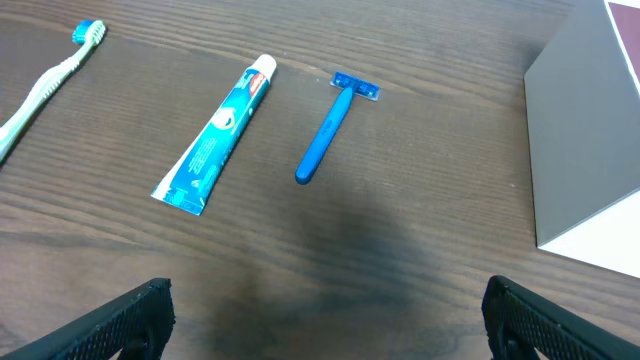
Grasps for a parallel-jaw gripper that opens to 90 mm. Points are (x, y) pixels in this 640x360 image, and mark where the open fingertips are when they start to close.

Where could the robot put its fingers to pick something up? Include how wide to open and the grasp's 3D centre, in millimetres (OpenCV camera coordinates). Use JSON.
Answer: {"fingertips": [[312, 117], [351, 137]], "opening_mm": 36, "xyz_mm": [8, -42, 255]}

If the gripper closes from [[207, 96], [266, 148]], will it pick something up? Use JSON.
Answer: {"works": true}

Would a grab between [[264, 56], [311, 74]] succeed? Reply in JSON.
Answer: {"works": false, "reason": "slips"}

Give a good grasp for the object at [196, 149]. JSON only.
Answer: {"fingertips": [[204, 118], [259, 133]]}

